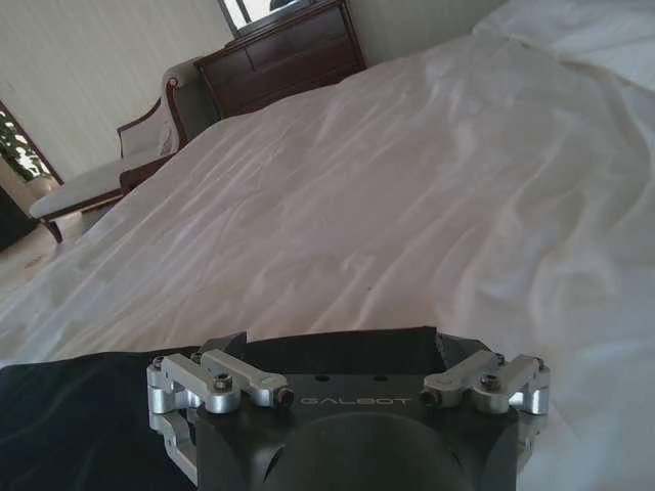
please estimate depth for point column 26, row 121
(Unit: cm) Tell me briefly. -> Looks like 377.3 cm.
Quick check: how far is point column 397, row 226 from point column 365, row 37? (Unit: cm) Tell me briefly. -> ~311.0 cm
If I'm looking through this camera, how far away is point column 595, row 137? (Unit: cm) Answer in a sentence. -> The depth is 48.3 cm.
